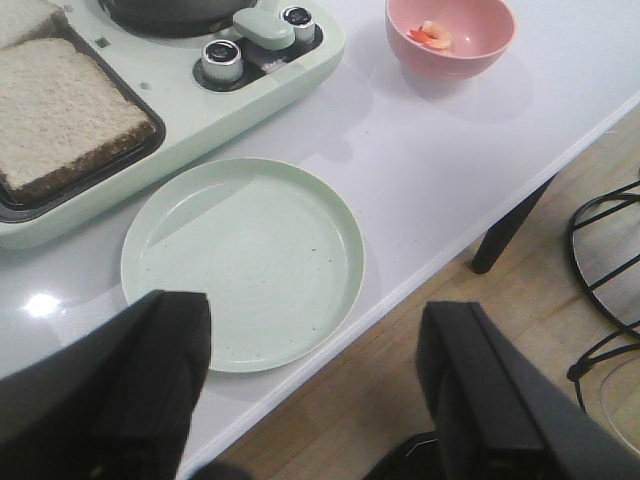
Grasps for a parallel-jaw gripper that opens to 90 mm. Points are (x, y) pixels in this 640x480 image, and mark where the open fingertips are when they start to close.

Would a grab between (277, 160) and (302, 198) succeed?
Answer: No

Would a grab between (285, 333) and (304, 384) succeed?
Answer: Yes

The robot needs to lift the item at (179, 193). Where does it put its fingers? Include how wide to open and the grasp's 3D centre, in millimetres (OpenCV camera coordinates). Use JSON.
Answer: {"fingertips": [[335, 249], [374, 247]], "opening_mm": 32, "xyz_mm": [28, 25, 402]}

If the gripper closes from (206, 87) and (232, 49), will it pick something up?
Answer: Yes

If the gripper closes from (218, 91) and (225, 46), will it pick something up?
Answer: Yes

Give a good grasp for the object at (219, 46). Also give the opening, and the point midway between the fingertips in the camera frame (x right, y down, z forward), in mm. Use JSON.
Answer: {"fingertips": [[189, 69], [256, 66]], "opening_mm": 56, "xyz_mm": [-83, -128, 422]}

